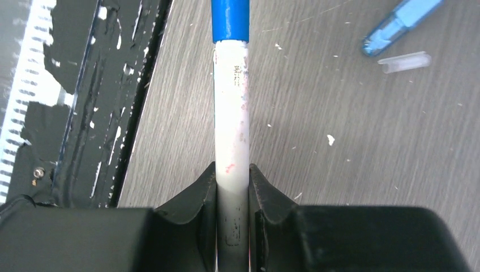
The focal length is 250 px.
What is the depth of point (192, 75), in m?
0.246
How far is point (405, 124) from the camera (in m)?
0.241
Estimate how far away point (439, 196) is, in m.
0.242
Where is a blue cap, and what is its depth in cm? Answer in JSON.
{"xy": [230, 11], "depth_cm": 9.0}
